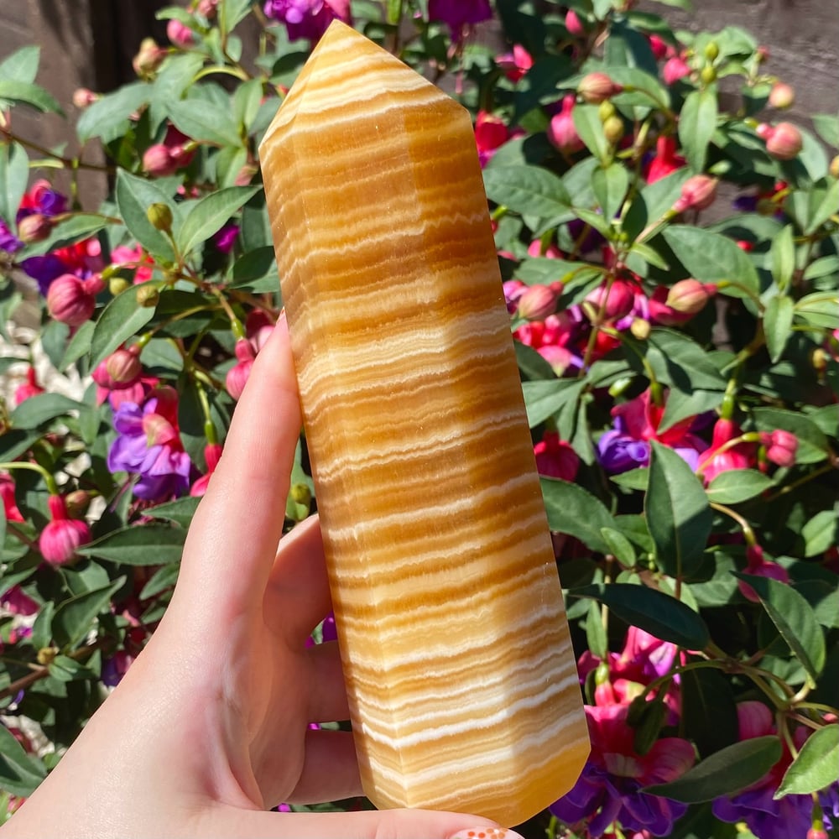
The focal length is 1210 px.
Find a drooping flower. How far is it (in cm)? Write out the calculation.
Location: (151, 446)
Edges: (146, 400), (159, 499)
Size in pixels = √((159 - 146)² + (499 - 400)²) = 100 px
Real size ≈ 3.5 cm
Depth = focal length × real size / size in pixels = 1210 × 3.5 / 100 = 42.4 cm
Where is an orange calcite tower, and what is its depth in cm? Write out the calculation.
Location: (419, 445)
Edges: (336, 22), (489, 815)
Size in pixels = √((489 - 336)² + (815 - 22)²) = 808 px
Real size ≈ 20.9 cm
Depth = focal length × real size / size in pixels = 1210 × 20.9 / 808 = 31.3 cm
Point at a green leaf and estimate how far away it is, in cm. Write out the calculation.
Location: (650, 612)
Edges: (570, 589), (709, 638)
Size in pixels = √((709 - 570)² + (638 - 589)²) = 147 px
Real size ≈ 4.3 cm
Depth = focal length × real size / size in pixels = 1210 × 4.3 / 147 = 35.4 cm
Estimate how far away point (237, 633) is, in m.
0.344
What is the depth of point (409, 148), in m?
0.304
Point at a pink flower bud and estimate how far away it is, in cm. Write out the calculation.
Location: (61, 534)
Edges: (60, 565), (63, 498)
Size in pixels = √((63 - 60)² + (565 - 498)²) = 67 px
Real size ≈ 2.4 cm
Depth = focal length × real size / size in pixels = 1210 × 2.4 / 67 = 43.3 cm
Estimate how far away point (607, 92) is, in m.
0.444
